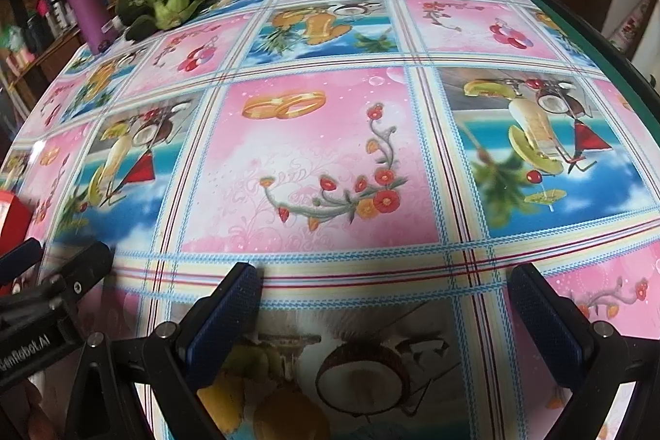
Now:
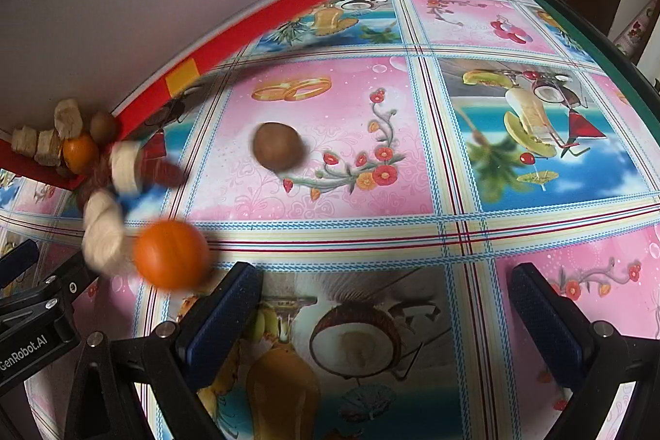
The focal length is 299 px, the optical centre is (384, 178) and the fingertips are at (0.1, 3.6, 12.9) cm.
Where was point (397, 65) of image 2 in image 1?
[395, 77]
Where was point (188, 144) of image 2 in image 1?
[177, 168]
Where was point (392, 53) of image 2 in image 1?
[389, 63]
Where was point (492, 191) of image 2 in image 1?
[499, 215]
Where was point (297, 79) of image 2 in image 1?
[289, 94]
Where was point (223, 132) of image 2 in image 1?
[213, 155]
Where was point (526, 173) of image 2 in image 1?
[534, 193]
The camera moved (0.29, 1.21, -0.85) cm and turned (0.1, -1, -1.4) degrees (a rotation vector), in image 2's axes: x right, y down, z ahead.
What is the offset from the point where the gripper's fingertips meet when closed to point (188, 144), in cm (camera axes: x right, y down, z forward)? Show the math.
Match in image 1: (177, 168)
Lens distortion: too large to triangulate
Depth ≈ 15.6 cm
Right of the camera ≈ -12.2 cm
Down from the camera ≈ -2.1 cm
Offset = (right, down, depth) - fingertips = (-12.2, -2.1, 15.6) - (0.1, 3.6, 12.9) = (-12.3, -5.7, 2.7) cm
If I closed now, would that point be between the fingertips? no
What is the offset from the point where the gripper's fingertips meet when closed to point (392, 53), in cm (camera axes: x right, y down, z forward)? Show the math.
Match in image 1: (389, 63)
Lens distortion: too large to triangulate
Depth ≈ 20.8 cm
Right of the camera ≈ 0.6 cm
Down from the camera ≈ -9.3 cm
Offset = (right, down, depth) - fingertips = (0.6, -9.3, 20.8) - (0.1, 3.6, 12.9) = (0.5, -12.9, 7.9) cm
If I closed now, would that point be between the fingertips? no
